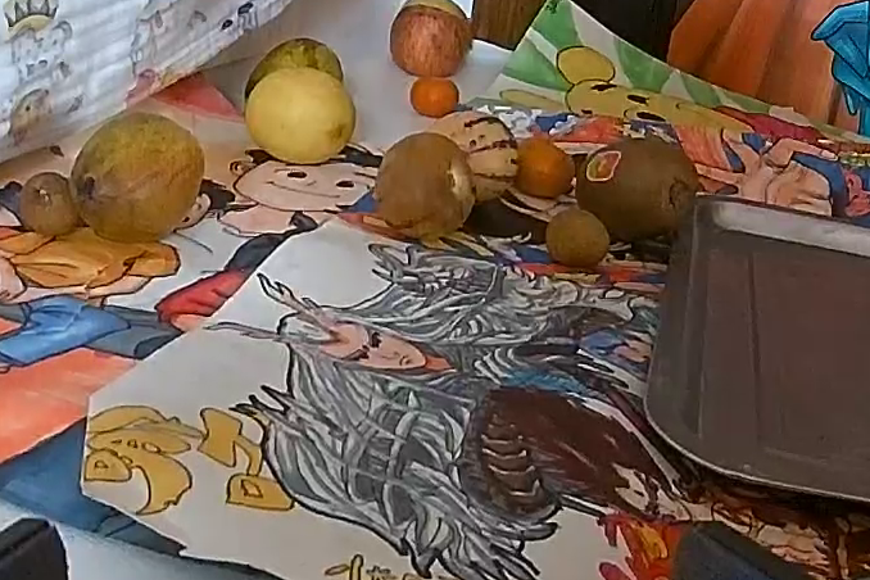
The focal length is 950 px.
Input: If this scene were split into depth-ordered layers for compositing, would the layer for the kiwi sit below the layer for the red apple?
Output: no
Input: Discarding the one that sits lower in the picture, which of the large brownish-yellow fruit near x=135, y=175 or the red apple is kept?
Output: the red apple
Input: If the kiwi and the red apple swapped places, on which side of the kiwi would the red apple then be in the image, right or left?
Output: right
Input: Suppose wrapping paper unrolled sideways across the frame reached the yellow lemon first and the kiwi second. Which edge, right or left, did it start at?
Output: left
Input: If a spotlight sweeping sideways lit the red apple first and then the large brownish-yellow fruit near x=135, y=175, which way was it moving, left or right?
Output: left
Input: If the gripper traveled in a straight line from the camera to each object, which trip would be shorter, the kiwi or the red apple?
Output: the kiwi
